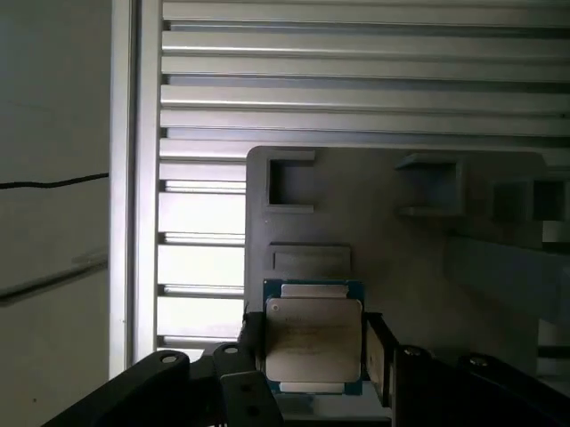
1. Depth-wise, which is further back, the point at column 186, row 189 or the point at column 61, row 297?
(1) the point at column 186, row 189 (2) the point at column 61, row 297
2
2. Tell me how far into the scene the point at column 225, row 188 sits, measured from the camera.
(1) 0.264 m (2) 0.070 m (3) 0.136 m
1
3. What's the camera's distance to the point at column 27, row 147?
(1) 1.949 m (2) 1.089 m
2
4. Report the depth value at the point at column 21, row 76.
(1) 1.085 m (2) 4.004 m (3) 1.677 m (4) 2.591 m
1
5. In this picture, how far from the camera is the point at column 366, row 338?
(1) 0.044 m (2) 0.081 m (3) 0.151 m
3
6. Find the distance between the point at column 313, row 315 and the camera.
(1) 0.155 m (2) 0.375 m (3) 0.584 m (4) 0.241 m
1
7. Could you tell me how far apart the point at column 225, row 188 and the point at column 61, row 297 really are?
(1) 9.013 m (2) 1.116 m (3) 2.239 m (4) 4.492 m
2
